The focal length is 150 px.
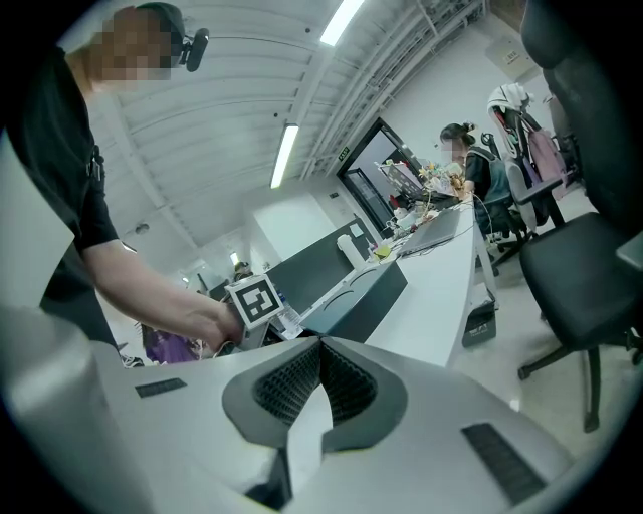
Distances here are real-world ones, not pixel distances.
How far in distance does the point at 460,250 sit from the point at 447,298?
176mm

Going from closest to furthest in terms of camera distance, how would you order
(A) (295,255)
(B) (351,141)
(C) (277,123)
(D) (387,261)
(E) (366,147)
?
(D) (387,261) → (A) (295,255) → (C) (277,123) → (B) (351,141) → (E) (366,147)

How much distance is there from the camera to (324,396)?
18.3cm

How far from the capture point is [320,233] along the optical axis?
305.5 centimetres

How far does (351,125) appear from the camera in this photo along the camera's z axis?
2495 mm

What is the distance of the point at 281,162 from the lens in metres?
1.957

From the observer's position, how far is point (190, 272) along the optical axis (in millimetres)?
3048

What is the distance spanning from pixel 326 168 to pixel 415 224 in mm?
3303

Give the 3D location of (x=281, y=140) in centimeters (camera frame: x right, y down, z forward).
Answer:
(-50.8, -148.9, 159.0)

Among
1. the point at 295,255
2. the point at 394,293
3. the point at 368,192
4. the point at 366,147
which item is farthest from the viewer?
the point at 368,192

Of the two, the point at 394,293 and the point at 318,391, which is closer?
the point at 318,391

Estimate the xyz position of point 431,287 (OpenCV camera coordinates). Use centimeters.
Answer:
(22.0, 5.8, 26.7)

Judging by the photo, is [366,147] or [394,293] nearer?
[394,293]

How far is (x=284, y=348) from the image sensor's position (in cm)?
8.6

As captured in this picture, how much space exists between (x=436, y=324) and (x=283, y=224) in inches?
112.16

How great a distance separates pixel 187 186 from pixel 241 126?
1.099 meters

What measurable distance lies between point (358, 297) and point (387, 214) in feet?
13.035

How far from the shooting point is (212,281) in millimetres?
3207

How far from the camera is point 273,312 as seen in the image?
8.77 inches

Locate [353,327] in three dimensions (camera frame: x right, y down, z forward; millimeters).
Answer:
(53, 120, 247)

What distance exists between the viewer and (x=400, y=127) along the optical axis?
7.259 ft

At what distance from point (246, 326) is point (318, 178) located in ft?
12.554

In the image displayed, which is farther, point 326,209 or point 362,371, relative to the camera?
point 326,209
